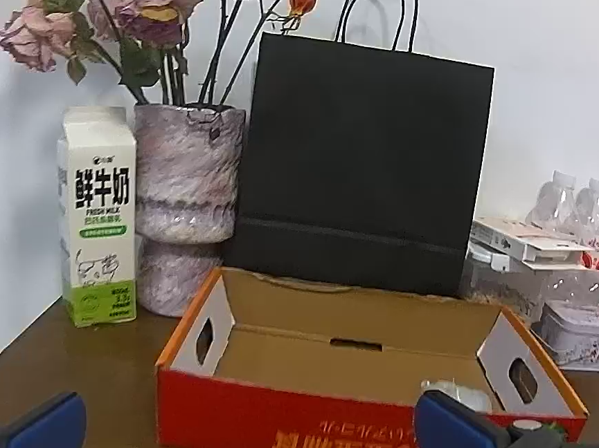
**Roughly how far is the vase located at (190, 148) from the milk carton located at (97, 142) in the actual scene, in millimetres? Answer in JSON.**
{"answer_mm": 95}

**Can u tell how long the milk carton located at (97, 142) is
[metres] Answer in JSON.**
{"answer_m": 0.234}

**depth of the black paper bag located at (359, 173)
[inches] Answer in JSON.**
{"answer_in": 20.8}

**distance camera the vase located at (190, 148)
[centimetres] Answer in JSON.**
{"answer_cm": 52.0}

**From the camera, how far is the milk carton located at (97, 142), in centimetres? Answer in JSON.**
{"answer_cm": 49.6}

